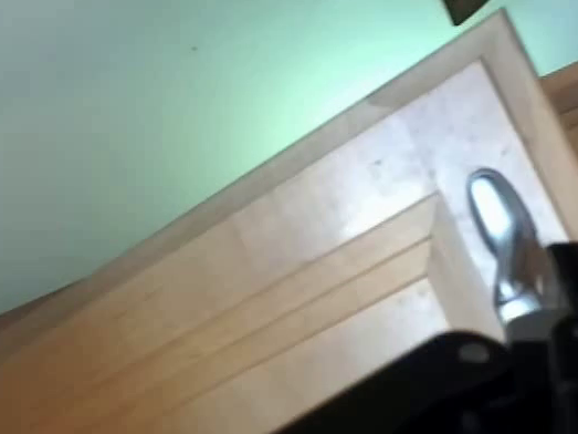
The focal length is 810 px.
What's the distance to the spot at pixel (199, 128) from the camera position (centimetres)? Round it. 76 cm
how far away is the spot at pixel (376, 10) from the camera in this shot
Answer in centimetres. Round it. 78 cm
Tell me the distance between the spot at pixel (335, 407) and the spot at pixel (221, 115). Answer in centimetres. Round it. 67 cm
Can you tell how far the spot at pixel (221, 115) is from the camera (centimetres)? Round it. 76 cm
